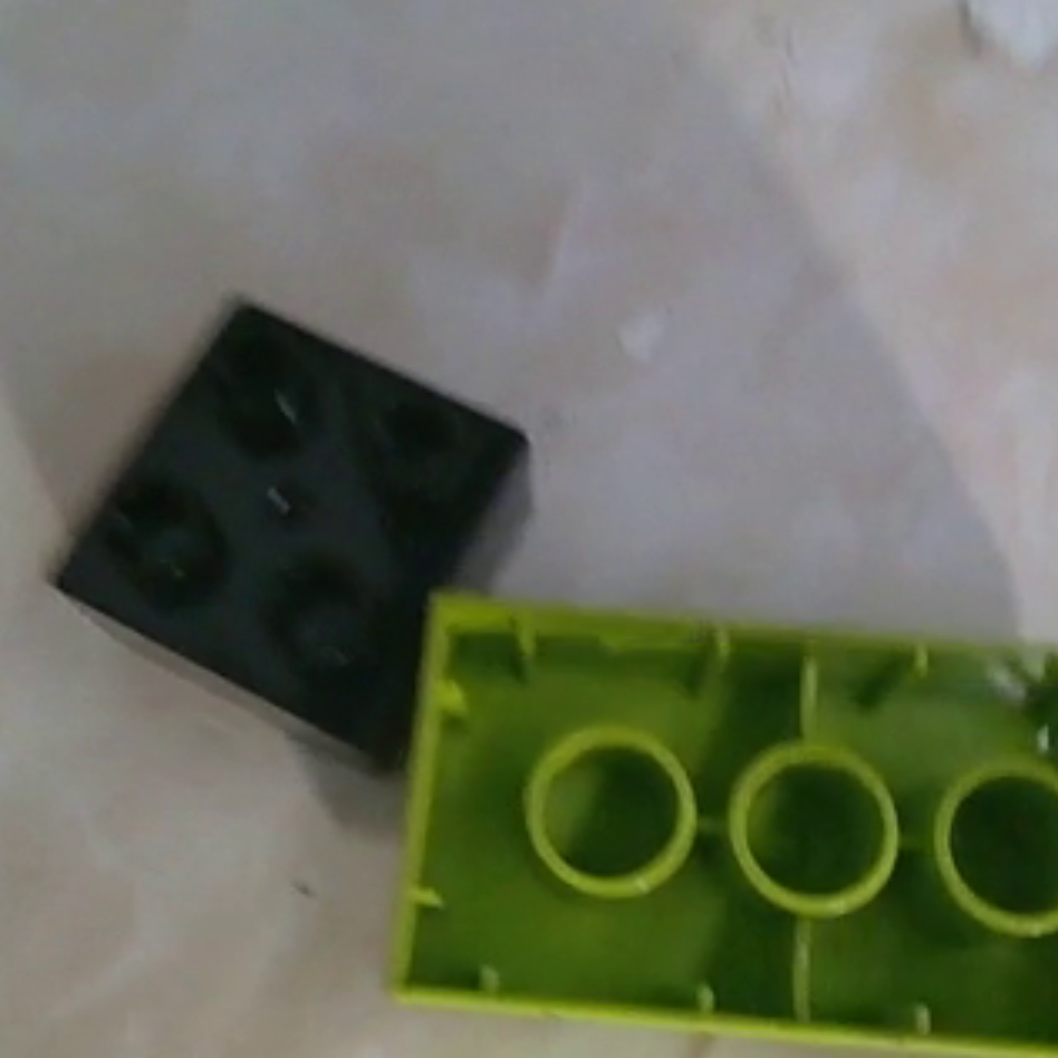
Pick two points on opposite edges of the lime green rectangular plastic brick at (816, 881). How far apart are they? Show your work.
True span ≈ 3.1 cm
Opposite edges: (803, 1028), (839, 638)
Span in pixels = √((839 - 803)² + (1028 - 638)²) = 392 px
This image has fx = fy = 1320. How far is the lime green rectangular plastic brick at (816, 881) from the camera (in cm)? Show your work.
Distance from the camera = focal length · true span / span in pixels = 1320 · 3.1 / 392 = 10.4 cm
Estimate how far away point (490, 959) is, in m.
0.110
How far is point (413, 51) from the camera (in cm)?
15.5
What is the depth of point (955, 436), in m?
0.137
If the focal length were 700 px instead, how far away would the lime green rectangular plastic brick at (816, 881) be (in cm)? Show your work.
Distance from the camera = focal length · true span / span in pixels = 700 · 3.1 / 392 = 5.5 cm
